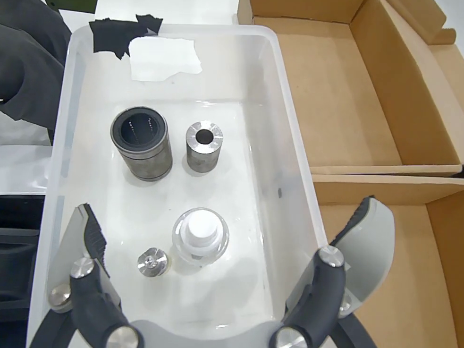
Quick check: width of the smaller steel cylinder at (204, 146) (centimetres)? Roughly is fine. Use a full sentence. The smaller steel cylinder at (204, 146) is roughly 4 centimetres across.
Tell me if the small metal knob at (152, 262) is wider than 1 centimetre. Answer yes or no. Yes.
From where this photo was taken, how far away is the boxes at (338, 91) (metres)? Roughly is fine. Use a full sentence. The z-distance from the camera to the boxes at (338, 91) is 0.33 metres.
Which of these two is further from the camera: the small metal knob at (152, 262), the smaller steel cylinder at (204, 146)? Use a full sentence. Checking the small metal knob at (152, 262) against the smaller steel cylinder at (204, 146), the farther from the camera turns out to be the smaller steel cylinder.
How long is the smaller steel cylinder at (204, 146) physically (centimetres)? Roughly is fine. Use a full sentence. The real-world length of the smaller steel cylinder at (204, 146) comes to approximately 6 centimetres.
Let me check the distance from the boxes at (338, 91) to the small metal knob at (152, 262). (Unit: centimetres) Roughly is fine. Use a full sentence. The segment joining the boxes at (338, 91) and the small metal knob at (152, 262) has a length of 35 centimetres.
